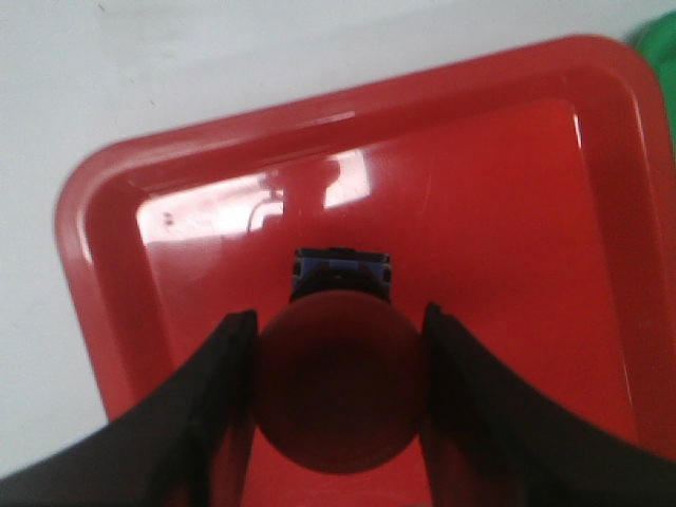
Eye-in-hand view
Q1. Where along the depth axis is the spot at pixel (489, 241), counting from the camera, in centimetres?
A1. 25.9 centimetres

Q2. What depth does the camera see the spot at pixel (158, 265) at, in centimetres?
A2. 24.7 centimetres

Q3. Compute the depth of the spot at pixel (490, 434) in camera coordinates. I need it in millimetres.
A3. 74 millimetres

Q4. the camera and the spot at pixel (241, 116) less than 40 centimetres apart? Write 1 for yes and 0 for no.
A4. 1

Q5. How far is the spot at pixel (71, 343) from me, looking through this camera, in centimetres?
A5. 25.0 centimetres

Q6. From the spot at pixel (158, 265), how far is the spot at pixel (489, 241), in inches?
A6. 6.4 inches

